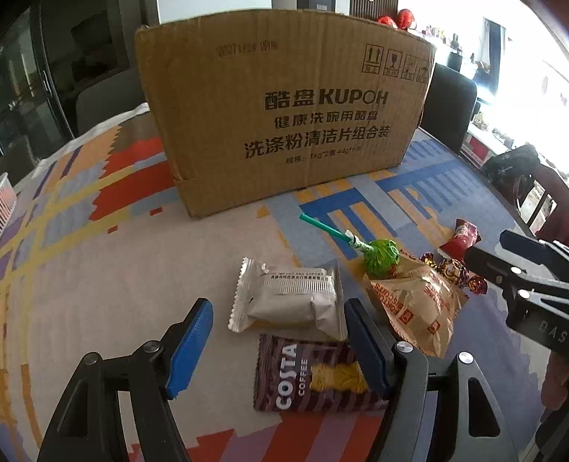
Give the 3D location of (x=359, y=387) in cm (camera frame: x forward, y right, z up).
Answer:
(9.7, 4.1, -8.3)

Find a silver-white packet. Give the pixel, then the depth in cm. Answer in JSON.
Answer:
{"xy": [291, 299], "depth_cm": 11.3}

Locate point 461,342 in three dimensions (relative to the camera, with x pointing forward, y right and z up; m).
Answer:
(0.114, 0.130, -0.078)

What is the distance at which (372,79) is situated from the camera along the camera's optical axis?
0.131 metres

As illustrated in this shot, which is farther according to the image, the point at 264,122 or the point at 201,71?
the point at 264,122

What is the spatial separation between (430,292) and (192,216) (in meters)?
0.172

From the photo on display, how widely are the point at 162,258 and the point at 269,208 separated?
9.5 centimetres

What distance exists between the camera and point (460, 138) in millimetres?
472

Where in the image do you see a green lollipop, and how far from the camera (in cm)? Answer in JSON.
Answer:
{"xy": [381, 254], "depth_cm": 13.6}

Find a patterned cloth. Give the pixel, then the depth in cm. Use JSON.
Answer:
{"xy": [94, 250], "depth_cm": 15.9}

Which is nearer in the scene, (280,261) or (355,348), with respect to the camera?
(355,348)

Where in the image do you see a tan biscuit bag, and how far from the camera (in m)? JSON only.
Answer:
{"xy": [418, 306], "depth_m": 0.094}

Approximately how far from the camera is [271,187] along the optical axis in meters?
0.184

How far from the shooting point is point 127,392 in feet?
0.302

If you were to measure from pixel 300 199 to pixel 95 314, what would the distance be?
0.198 meters

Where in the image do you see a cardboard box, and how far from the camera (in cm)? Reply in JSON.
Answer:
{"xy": [280, 105], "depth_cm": 12.9}

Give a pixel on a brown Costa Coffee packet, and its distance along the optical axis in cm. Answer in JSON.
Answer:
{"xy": [310, 381], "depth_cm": 10.2}

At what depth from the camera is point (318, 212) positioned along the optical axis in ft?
0.611

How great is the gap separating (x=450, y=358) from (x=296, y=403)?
11.0cm

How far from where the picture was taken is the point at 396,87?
14.2 cm

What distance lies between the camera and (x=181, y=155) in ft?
0.418

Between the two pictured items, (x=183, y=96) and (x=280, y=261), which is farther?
(x=280, y=261)

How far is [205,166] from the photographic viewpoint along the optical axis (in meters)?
0.142
